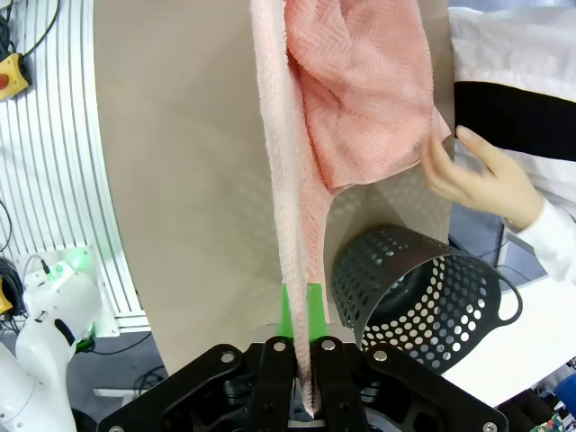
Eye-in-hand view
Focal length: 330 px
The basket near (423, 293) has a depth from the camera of 0.59 meters.
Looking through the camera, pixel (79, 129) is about 0.54 meters away.
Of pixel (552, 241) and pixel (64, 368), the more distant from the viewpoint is pixel (64, 368).
